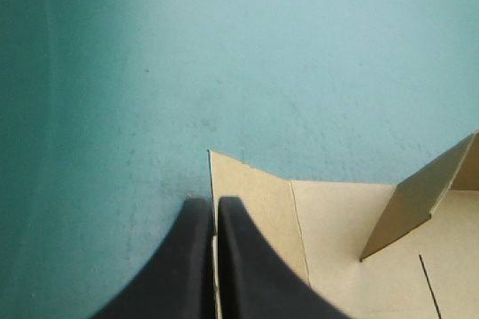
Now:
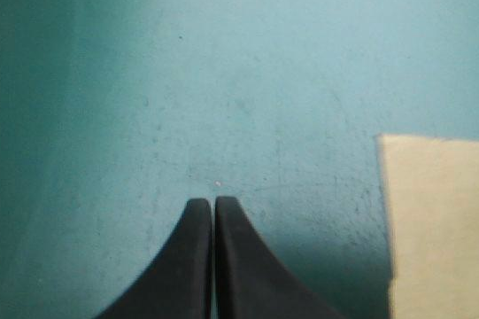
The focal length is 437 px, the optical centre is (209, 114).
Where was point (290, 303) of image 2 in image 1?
on the gripper
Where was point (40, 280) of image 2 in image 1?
[32, 294]
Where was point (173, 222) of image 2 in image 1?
[150, 233]
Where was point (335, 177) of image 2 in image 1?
[298, 178]
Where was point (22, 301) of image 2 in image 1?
[18, 313]
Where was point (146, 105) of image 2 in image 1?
[119, 132]
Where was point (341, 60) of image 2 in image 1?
[297, 74]
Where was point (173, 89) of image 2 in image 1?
[143, 116]
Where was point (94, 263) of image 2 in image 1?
[80, 275]
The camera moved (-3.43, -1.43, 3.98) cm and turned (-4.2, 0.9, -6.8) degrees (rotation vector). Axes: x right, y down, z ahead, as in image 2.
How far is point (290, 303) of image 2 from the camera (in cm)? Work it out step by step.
Same point in image 1: it moves with the camera, so can't triangulate
Estimated depth ≈ 7.0 cm
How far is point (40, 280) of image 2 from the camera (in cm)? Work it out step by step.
Same point in image 1: (32, 294)
Lens distortion: small
Corrected for the turn = (32, 294) rotated by (4.2, -0.9, 6.8) degrees = (11, 237)
Parallax in y = 237 − 280 = -43 px
Pixels from centre = 237 − 114 = 123 px
Depth = (focal length × move down − pixels from centre × move ahead) ÷ parallax = (437 × (-1.43) − 123 × 3.98) ÷ (-43) = (-624.91 − 489.54) ÷ (-43) = -1114.45 ÷ (-43) = 25.9 cm
